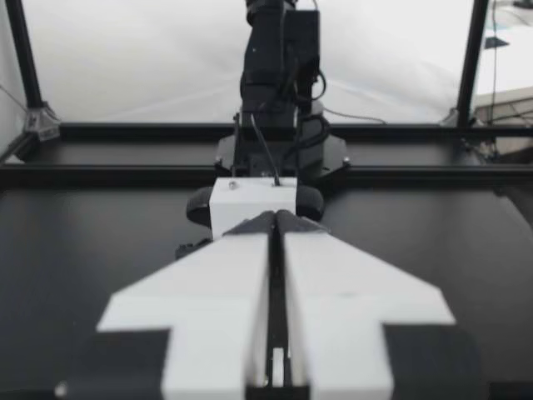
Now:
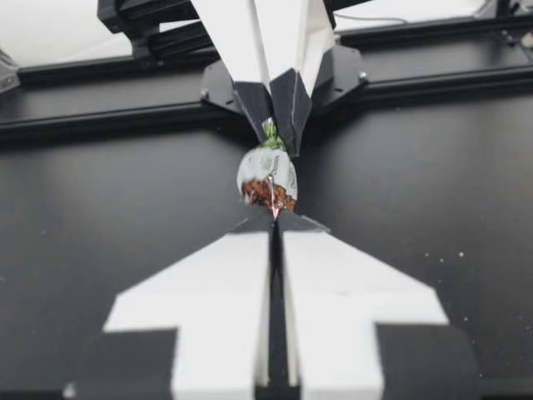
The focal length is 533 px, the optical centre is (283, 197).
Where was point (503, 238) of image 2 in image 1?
[441, 289]
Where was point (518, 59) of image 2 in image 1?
[473, 162]
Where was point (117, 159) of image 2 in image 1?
[143, 204]
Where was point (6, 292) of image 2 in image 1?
[51, 294]
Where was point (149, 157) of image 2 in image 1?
[169, 205]
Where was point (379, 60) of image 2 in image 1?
[361, 150]
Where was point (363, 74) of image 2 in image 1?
[346, 159]
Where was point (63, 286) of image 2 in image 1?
[98, 293]
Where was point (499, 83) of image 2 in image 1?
[453, 178]
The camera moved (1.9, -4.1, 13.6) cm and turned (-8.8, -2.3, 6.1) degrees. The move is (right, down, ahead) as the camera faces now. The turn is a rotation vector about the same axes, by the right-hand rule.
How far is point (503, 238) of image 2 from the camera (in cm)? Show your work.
Match in image 1: (441, 289)
Lens distortion: small
With the camera's turn undone = (441, 289) rotated by (8.8, 2.3, -6.1) degrees = (467, 189)
Shift in y = 189 - 238 = -49 px
Pixels from centre = 189 - 197 = -8 px
Depth = (focal length * move down - pixels from centre * move ahead) / shift = (533 * (-4.1) - (-8) * 13.6) / (-49) = (-2185.3 - (-108.8)) / (-49) = -2076.5 / (-49) = 42.4 cm
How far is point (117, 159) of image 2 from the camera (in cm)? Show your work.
Match in image 1: (143, 204)
Lens distortion: small
With the camera's turn undone = (143, 204) rotated by (8.8, 2.3, -6.1) degrees = (162, 136)
Shift in x = 162 - 117 = 45 px
Pixels from centre = 162 - 283 = -121 px
Depth = (focal length * move right - pixels from centre * move ahead) / shift = (533 * 1.9 - (-121) * 13.6) / 45 = (1012.7 - (-1645.6)) / 45 = 2658.3 / 45 = 59.1 cm
